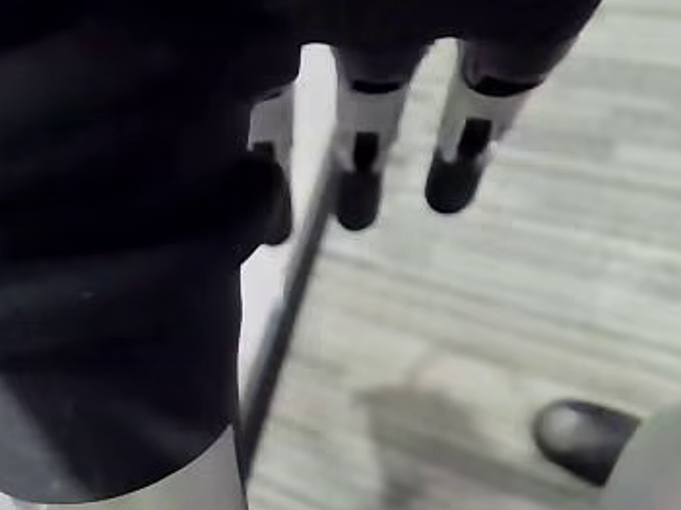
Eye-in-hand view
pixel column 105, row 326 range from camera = 55 mm
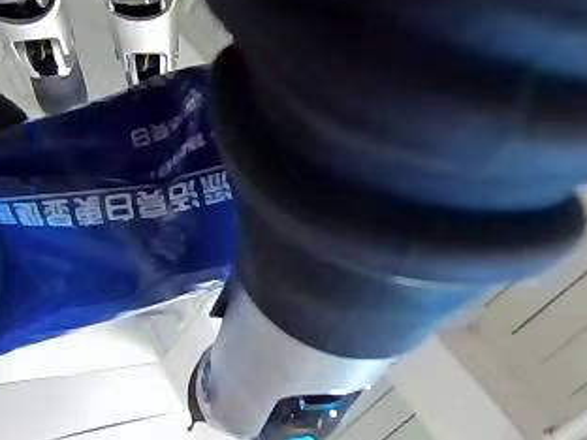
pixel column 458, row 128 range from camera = 75 mm
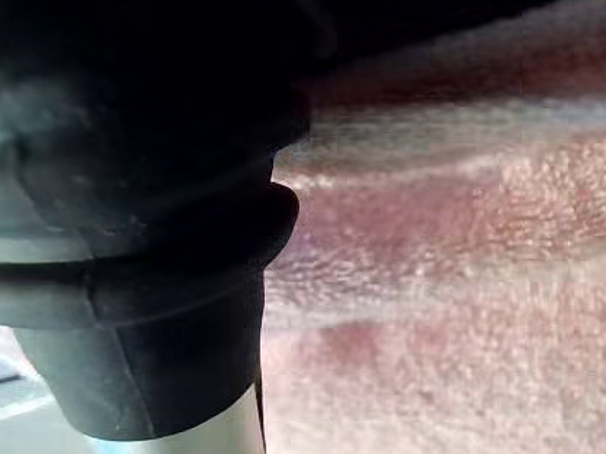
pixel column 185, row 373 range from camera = 60 mm
